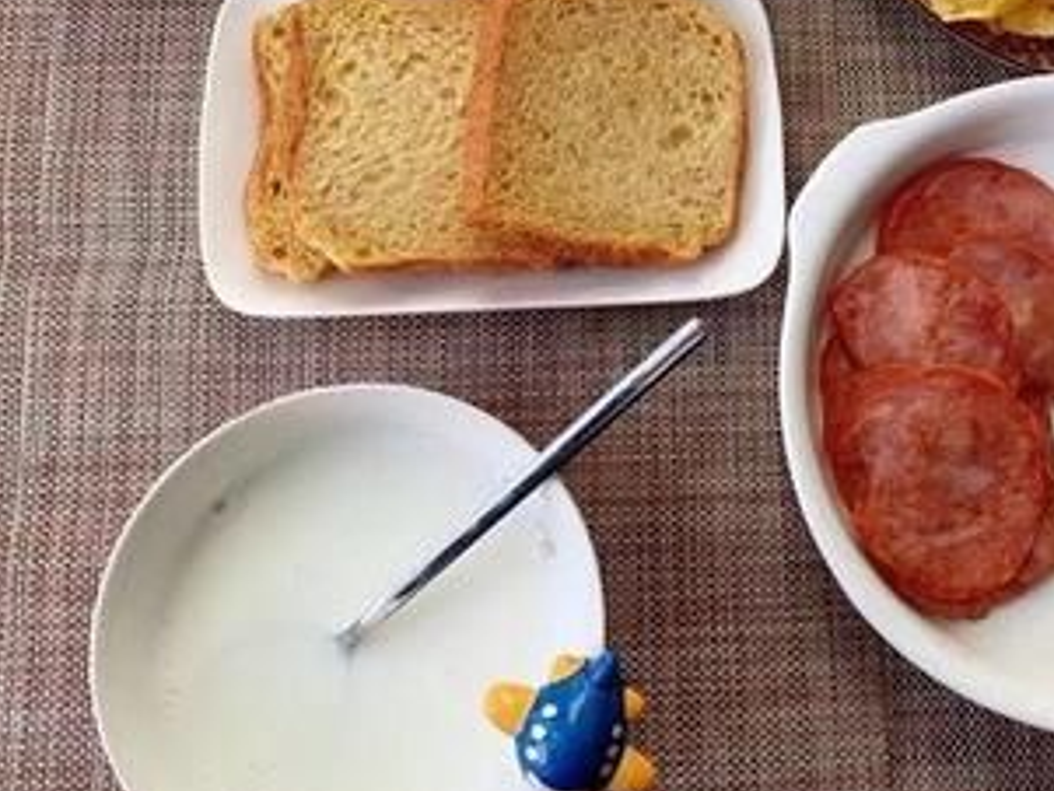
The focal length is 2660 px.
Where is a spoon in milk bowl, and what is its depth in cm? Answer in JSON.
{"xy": [534, 474], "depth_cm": 84.2}
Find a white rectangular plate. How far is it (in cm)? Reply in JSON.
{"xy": [474, 288], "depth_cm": 94.3}
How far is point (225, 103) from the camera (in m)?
0.953
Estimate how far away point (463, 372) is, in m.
0.957
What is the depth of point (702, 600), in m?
0.936
